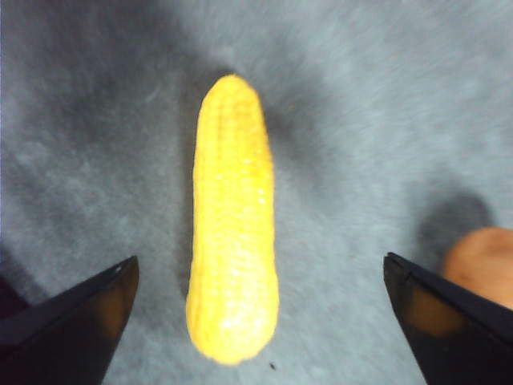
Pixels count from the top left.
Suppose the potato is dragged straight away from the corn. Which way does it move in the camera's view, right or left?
Right
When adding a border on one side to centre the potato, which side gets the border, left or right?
Right
